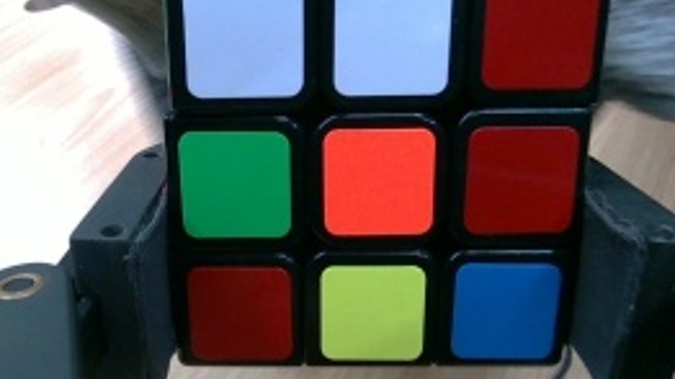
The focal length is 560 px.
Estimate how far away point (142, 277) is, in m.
0.073
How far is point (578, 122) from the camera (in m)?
0.079
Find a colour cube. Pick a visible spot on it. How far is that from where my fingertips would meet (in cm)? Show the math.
Where the fingertips would meet: pixel (348, 207), depth ~ 11.4 cm
Colour cube: pixel (382, 81), depth ~ 7.8 cm
Forward = object depth - fingertip depth = 7.8 - 11.4 = -3.6 cm
Right of the fingertips ~ 0.2 cm
Down from the fingertips ~ -2.0 cm
Distance = sqrt(forward**2 + right**2 + down**2) = sqrt((-3.6)**2 + 0.2**2 + (-2.0)**2) = 4.1 cm
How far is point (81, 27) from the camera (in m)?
0.384
